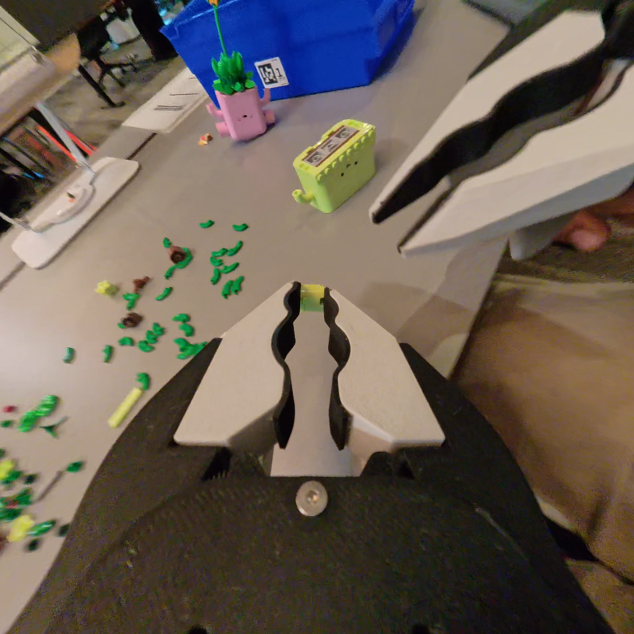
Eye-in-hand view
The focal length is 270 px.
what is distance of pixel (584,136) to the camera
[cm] 7.5 centimetres.
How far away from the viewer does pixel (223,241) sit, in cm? 27.4 centimetres.
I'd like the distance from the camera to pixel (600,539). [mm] 150 millimetres.
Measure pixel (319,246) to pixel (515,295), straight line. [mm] 150 millimetres.
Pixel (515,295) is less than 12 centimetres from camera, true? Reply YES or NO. NO.
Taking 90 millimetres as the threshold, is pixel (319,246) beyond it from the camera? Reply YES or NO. YES.
